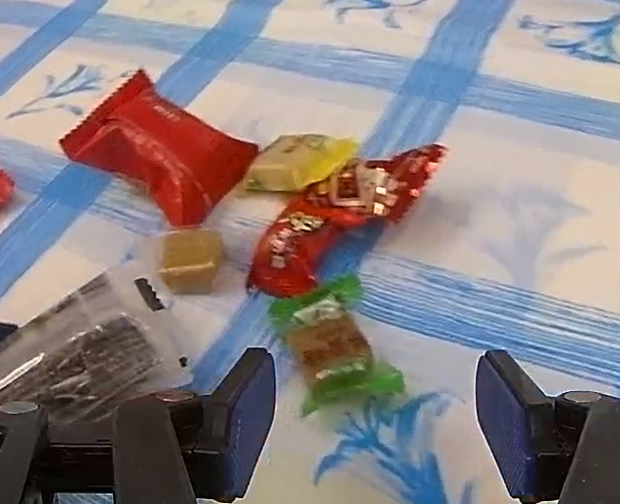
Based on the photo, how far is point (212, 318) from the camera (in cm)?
22.7

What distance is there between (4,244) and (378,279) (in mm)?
149

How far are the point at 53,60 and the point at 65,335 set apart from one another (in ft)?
0.69

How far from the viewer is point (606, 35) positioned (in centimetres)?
29.7

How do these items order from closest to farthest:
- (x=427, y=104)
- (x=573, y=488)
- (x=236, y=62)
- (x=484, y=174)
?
(x=573, y=488) → (x=484, y=174) → (x=427, y=104) → (x=236, y=62)

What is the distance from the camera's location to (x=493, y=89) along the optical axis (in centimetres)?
28.3

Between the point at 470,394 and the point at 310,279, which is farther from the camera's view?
the point at 310,279

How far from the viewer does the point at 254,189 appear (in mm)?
261

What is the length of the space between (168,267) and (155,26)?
7.34 inches

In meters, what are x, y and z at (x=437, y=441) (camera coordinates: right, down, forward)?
(0.034, 0.052, 0.186)

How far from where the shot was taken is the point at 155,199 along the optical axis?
0.830 ft

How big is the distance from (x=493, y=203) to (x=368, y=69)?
9.8 cm

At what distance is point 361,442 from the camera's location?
0.622ft

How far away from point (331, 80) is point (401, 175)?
95mm

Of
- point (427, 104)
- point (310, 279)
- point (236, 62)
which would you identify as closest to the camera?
point (310, 279)

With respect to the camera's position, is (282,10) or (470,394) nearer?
(470,394)

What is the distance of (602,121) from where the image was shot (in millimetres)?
260

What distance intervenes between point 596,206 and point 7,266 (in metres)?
0.22

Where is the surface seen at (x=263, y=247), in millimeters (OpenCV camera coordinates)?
(-15, -1, 225)

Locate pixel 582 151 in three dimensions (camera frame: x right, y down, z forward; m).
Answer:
(0.102, -0.037, 0.251)

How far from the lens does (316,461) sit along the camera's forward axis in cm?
18.7

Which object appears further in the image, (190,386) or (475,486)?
(190,386)

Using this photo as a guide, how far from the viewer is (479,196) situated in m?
0.24
